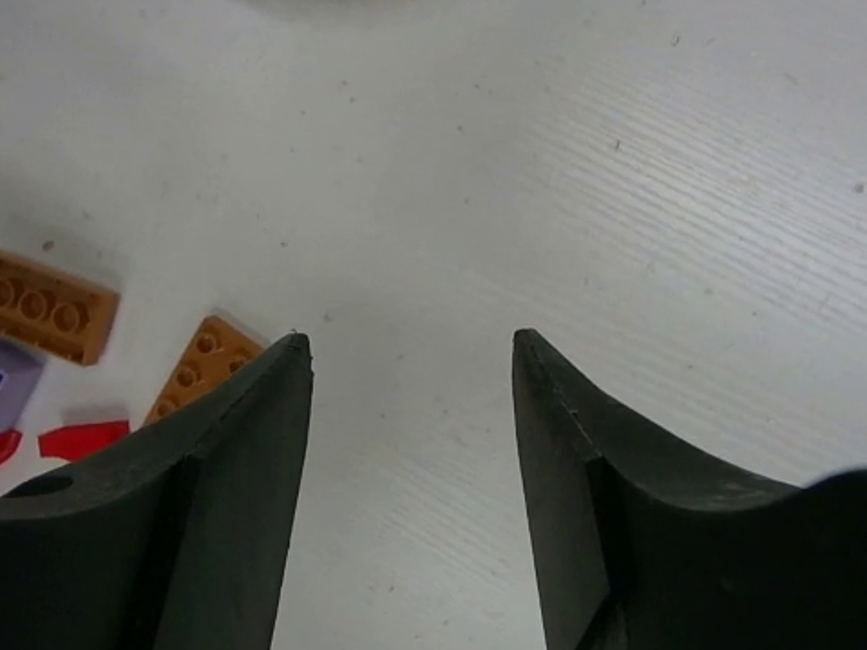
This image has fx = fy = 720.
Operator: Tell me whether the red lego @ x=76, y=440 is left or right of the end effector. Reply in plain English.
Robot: Aligning the TCP with the red lego @ x=76, y=440 requires a shift to the left.
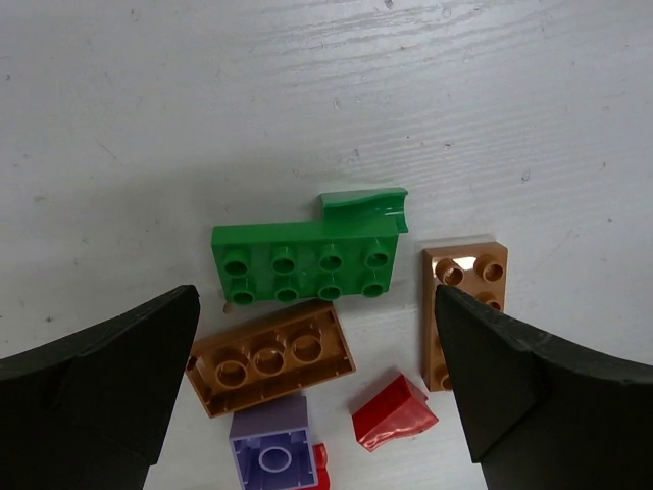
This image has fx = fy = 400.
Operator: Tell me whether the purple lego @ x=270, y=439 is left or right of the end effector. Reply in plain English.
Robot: Aligning the TCP with the purple lego @ x=270, y=439 requires a shift to the left.
